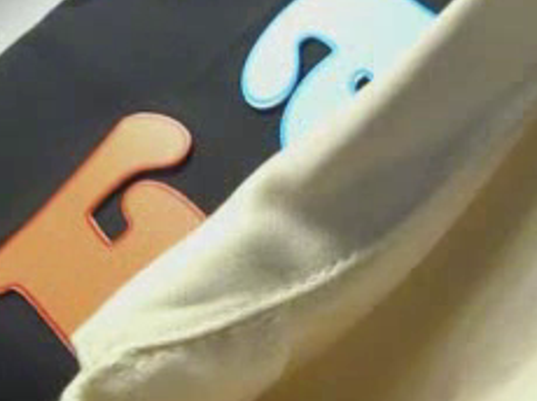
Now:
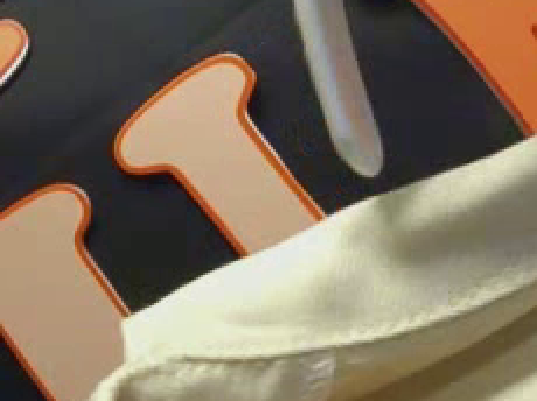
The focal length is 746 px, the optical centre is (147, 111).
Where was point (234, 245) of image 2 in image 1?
out of view
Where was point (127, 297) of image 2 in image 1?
out of view
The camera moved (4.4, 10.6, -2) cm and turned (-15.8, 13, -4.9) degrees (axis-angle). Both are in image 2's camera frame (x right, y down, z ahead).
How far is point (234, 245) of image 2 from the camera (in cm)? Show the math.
Match in image 1: out of view, so can't triangulate
Depth by eye: about 65.1 cm
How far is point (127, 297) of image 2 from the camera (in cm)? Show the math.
Match in image 1: out of view, so can't triangulate
Depth by eye: about 65.8 cm
